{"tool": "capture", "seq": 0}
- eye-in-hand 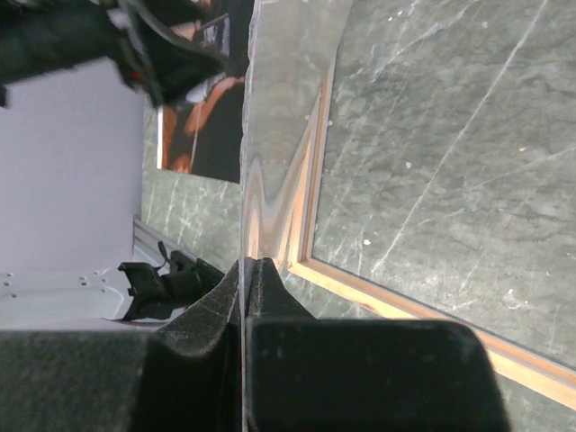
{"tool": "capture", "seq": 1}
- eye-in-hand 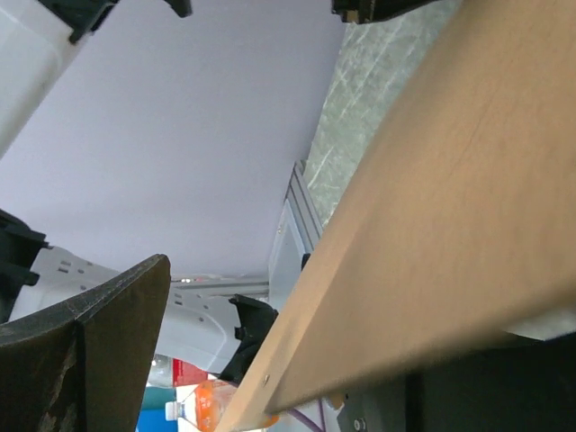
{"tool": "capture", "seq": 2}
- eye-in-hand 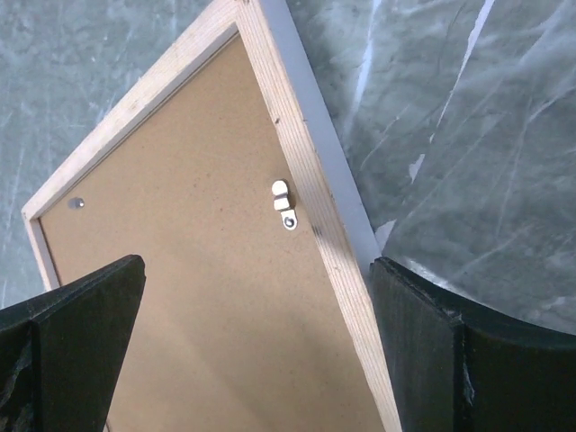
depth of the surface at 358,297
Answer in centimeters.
From the lens, the surface at 358,297 is about 15.9cm away.
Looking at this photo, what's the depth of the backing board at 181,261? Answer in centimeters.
In this image, the depth of the backing board at 181,261 is roughly 25.4cm.
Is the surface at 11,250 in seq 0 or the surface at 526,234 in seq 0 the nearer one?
Weighing the surface at 11,250 in seq 0 against the surface at 526,234 in seq 0 for camera distance, the nearer is the surface at 526,234 in seq 0.
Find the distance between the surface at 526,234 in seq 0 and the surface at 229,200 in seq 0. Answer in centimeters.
The distance from the surface at 526,234 in seq 0 to the surface at 229,200 in seq 0 is 40.7cm.
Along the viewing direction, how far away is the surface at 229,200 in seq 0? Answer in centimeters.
The image puts the surface at 229,200 in seq 0 at a depth of 60.9cm.
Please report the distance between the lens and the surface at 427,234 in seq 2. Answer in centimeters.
From where the picture was taken, the surface at 427,234 in seq 2 is about 15.3cm away.
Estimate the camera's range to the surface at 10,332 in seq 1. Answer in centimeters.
Judging by eye, the surface at 10,332 in seq 1 is 7.2cm from the camera.
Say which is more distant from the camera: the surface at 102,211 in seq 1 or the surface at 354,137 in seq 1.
Between the surface at 102,211 in seq 1 and the surface at 354,137 in seq 1, the greater distance from the camera belongs to the surface at 102,211 in seq 1.
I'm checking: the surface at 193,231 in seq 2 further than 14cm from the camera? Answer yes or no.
yes
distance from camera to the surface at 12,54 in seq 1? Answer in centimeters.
The surface at 12,54 in seq 1 sits 22.5cm from the camera.
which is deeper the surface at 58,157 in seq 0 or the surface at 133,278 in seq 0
Comparing how far the surface at 58,157 in seq 0 and the surface at 133,278 in seq 0 are from the camera, the farther is the surface at 58,157 in seq 0.
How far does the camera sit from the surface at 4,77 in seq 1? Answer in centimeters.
Judging by eye, the surface at 4,77 in seq 1 is 23.1cm from the camera.
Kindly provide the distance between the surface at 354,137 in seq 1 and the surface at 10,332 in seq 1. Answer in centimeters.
Taking depth into account, the surface at 354,137 in seq 1 and the surface at 10,332 in seq 1 are 42.0cm apart.
